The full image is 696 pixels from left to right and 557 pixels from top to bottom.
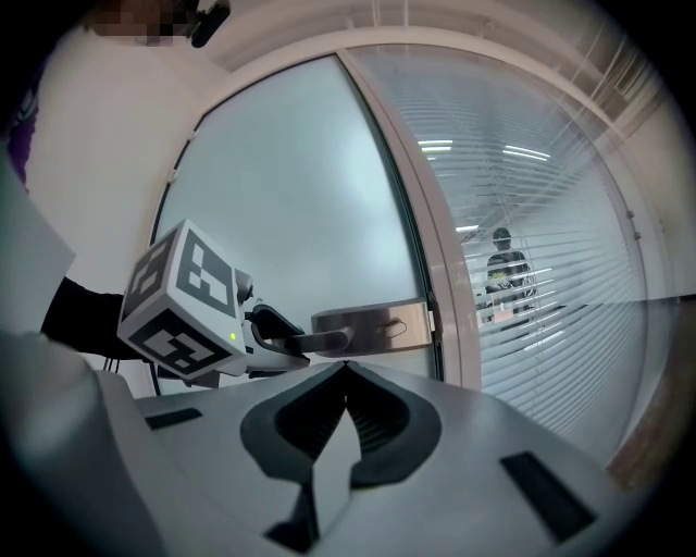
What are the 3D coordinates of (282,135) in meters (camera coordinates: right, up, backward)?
(-0.183, 0.398, -0.351)

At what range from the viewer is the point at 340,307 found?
25.9 centimetres

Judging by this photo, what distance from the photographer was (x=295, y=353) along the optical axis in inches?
7.33

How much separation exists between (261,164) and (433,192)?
0.406m

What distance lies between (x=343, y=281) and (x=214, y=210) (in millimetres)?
397

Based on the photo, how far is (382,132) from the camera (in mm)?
280

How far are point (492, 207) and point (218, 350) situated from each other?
41.5 cm

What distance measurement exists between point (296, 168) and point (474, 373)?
1.658ft

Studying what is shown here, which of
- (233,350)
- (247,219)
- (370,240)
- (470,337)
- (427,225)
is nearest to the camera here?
(233,350)

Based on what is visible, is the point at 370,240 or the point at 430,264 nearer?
the point at 430,264

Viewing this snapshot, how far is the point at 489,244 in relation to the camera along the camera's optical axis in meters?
0.220

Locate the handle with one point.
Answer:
[364,325]

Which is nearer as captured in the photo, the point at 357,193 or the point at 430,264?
the point at 430,264

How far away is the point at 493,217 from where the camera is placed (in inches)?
8.85

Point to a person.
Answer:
(505, 277)

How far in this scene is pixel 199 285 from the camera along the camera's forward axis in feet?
0.276

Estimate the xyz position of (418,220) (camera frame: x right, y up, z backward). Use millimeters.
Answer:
(107, 89, -232)

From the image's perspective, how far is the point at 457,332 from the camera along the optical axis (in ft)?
0.643

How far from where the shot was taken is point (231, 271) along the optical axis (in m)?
0.123
